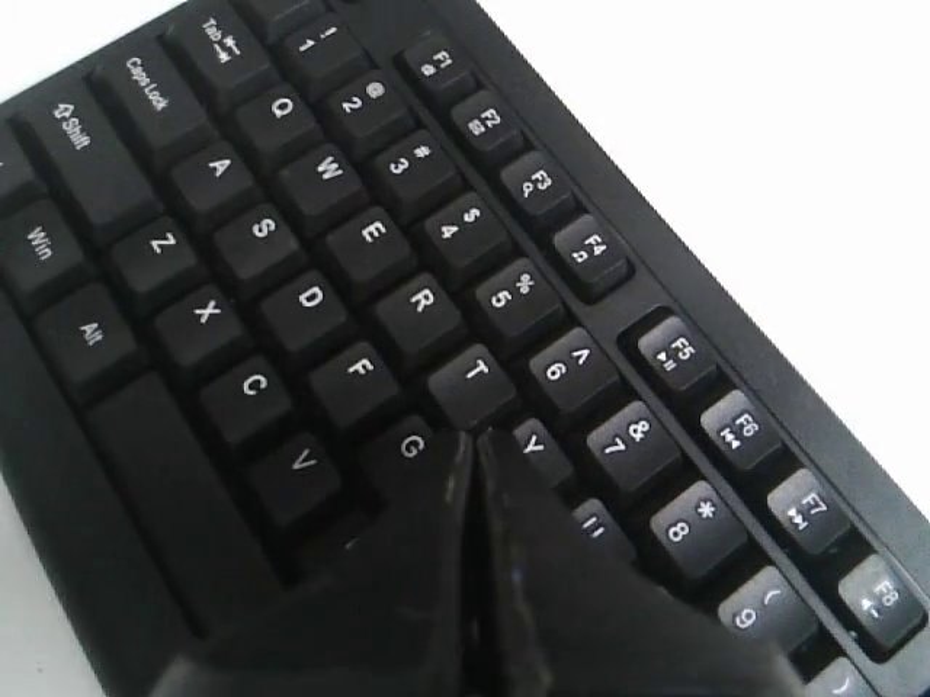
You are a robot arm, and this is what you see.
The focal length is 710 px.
Project the fingertip-to-keyboard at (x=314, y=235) vector onto the approach axis: how long is it? A rough figure will do. -> 5 cm
What planar nudge makes the fingers point straight at the keyboard? A rough figure will do. -> 3 cm to the left; 4 cm up
